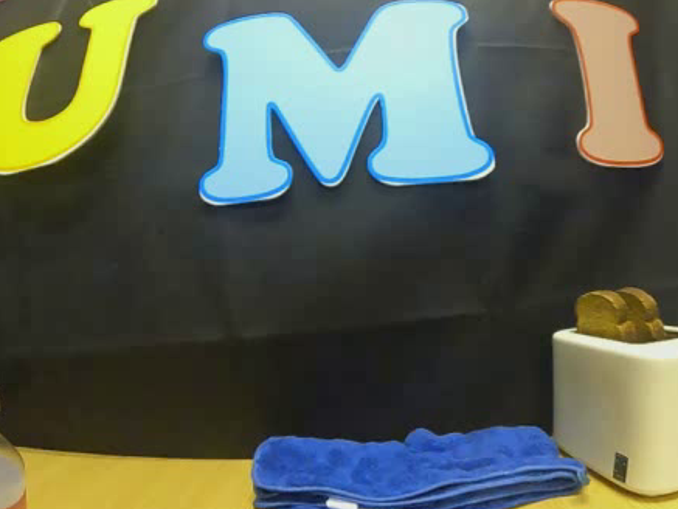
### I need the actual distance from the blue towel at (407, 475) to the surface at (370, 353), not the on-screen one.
Roughly 19.0 cm

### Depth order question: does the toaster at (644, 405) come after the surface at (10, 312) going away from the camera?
No

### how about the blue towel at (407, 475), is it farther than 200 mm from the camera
Yes

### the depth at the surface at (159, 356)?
Roughly 60.9 cm

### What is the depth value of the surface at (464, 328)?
Roughly 59.2 cm

